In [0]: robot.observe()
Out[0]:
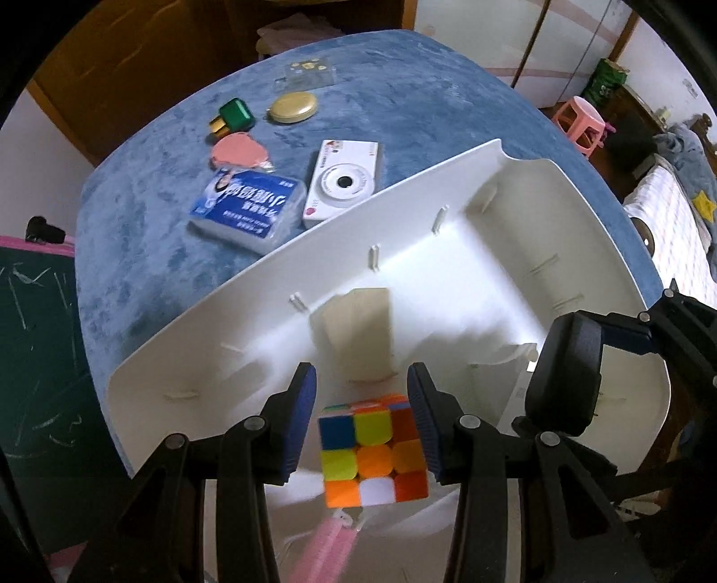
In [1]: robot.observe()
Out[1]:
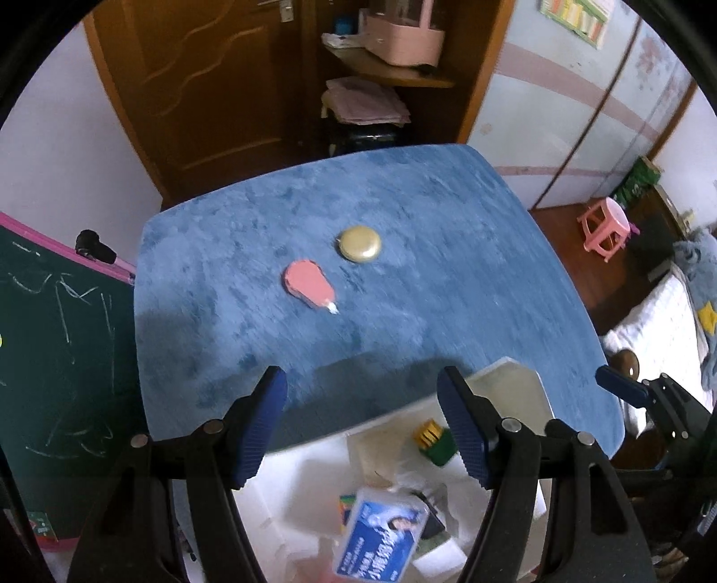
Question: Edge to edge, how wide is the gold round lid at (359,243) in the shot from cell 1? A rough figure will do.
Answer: 6 centimeters

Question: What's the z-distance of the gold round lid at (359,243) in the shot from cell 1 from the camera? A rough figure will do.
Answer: 35 centimeters

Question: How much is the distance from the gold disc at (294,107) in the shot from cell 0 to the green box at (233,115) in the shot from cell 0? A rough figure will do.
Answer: 7 centimeters

